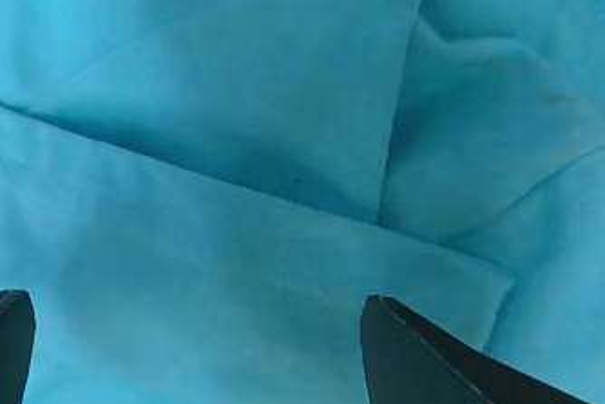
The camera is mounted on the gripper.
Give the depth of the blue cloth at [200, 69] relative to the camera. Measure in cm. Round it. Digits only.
17
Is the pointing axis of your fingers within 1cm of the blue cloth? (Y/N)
N.
